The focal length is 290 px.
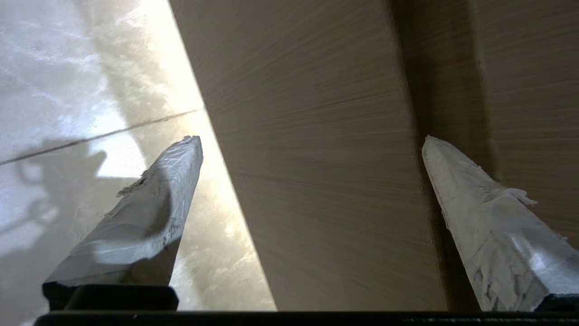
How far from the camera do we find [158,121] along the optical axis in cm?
49.0

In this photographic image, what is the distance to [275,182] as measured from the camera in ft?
0.858

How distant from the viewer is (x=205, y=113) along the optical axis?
532mm

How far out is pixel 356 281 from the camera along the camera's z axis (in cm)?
19.8

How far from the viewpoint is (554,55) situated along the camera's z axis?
0.282 ft

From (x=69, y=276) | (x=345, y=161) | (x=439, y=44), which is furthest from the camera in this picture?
(x=345, y=161)

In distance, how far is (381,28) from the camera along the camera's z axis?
133mm

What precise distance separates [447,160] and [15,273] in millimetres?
547

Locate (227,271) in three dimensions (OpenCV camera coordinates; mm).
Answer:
(-121, 211, 566)

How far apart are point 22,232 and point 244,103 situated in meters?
0.391

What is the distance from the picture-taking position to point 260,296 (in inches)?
23.99

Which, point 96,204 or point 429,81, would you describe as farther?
point 96,204

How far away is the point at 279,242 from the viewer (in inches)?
11.54

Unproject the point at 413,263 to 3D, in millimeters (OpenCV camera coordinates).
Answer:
(65, 53, 153)

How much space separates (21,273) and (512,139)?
565 millimetres

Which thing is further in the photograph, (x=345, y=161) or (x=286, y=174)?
(x=286, y=174)

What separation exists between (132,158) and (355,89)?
0.427 m

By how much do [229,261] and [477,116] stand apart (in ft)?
1.755

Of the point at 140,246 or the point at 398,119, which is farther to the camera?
the point at 398,119

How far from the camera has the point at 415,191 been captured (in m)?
0.140

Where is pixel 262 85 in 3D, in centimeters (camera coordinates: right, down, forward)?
(-2.1, -5.9, 22.7)

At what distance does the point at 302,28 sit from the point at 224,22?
0.320ft

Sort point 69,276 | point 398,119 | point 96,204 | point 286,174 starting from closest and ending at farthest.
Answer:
point 69,276 < point 398,119 < point 286,174 < point 96,204
